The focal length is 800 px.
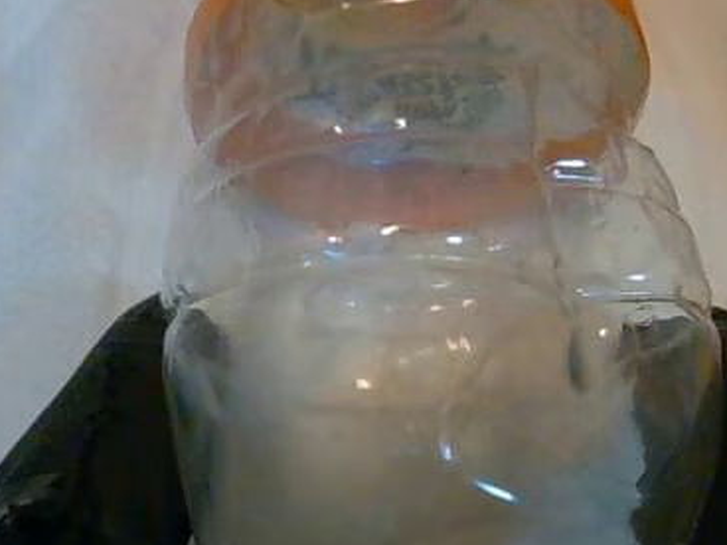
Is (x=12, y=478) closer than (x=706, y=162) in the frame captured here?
Yes

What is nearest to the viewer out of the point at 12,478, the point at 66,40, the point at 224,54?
the point at 12,478

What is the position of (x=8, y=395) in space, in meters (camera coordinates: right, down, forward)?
(-0.044, 0.015, 0.100)

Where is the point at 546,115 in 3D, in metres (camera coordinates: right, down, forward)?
(0.018, -0.016, 0.080)

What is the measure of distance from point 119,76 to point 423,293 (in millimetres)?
69

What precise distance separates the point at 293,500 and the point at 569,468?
0.079ft

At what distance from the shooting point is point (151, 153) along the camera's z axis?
0.115 m

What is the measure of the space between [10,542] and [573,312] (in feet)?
0.162

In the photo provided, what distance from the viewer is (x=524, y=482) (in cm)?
6.9

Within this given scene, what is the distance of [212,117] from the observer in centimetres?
9.2

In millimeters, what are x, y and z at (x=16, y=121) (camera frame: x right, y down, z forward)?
(-49, -21, 114)

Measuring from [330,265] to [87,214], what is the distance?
2.00 inches

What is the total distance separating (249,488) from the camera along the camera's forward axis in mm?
72

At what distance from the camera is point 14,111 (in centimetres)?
11.5

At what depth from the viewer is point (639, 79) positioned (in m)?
0.091

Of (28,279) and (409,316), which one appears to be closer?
(409,316)

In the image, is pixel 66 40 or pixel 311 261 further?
pixel 66 40

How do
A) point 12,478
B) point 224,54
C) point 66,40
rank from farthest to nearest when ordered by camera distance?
point 66,40
point 224,54
point 12,478

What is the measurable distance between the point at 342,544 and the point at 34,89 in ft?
0.269

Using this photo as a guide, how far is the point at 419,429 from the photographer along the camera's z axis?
6.9 cm

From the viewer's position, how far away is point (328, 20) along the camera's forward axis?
85 mm

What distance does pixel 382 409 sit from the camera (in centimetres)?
6.9

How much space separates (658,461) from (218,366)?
0.132 ft
